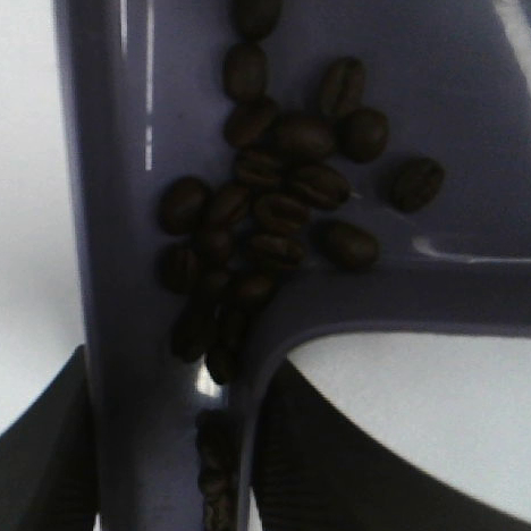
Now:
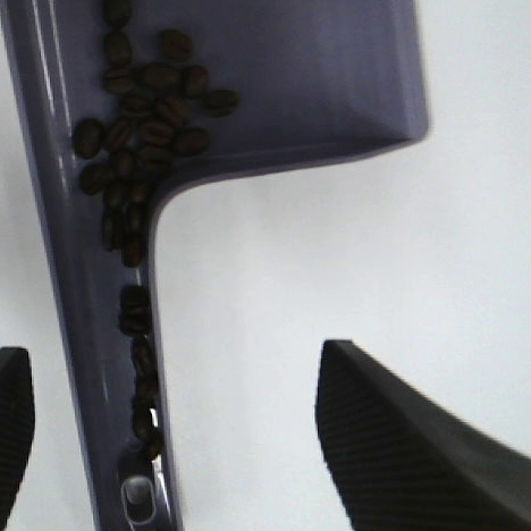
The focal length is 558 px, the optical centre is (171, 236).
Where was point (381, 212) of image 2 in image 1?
out of view
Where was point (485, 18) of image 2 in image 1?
out of view
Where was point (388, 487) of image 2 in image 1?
on the gripper
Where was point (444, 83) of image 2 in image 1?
out of view
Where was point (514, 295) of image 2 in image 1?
out of view
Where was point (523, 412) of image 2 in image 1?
out of view
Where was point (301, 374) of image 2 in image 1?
out of view
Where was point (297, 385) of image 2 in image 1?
out of view
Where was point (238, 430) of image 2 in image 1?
out of view
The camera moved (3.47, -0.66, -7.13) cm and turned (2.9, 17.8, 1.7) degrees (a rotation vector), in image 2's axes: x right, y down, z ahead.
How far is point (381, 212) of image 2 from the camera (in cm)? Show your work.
In image 1: out of view, so can't triangulate
Estimated depth ≈ 21.5 cm
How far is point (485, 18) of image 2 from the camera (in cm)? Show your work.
In image 1: out of view, so can't triangulate
Estimated depth ≈ 19.3 cm
